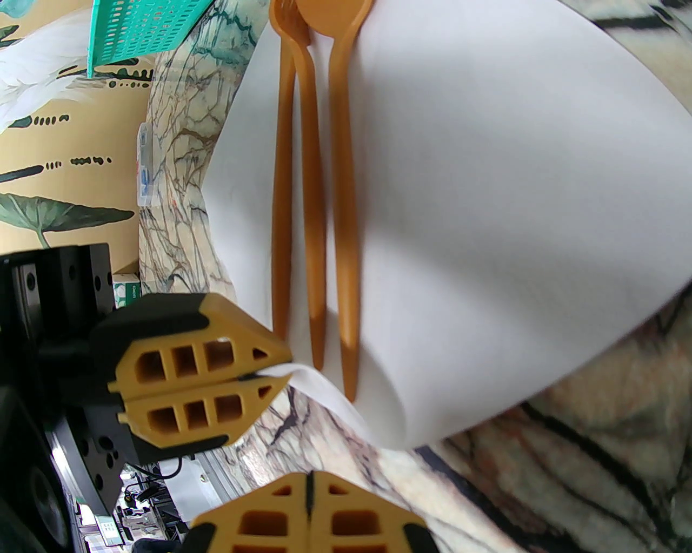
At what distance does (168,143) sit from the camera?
354mm

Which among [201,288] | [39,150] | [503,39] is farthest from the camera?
[39,150]

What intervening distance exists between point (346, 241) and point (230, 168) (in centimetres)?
11.3

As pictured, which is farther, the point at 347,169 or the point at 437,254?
the point at 347,169

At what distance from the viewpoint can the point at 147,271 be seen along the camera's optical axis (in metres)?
0.506

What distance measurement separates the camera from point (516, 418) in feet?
0.244

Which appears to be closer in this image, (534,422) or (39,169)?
(534,422)

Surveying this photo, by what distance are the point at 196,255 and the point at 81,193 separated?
1.451 ft

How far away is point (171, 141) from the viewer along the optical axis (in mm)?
342

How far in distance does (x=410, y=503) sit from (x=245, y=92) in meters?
0.212

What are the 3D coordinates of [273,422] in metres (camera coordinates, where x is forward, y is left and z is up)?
(0.188, 0.021, -0.078)

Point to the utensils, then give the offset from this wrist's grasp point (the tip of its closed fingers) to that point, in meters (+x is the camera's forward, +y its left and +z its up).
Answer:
(312, 189), offset (0.040, 0.002, 0.082)

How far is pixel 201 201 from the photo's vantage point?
0.259 m

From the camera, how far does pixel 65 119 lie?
47.6cm

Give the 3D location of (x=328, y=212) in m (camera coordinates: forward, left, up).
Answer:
(0.130, -0.006, 0.024)

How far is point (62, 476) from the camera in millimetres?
94

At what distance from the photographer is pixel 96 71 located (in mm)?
475

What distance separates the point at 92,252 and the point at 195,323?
2.46 inches
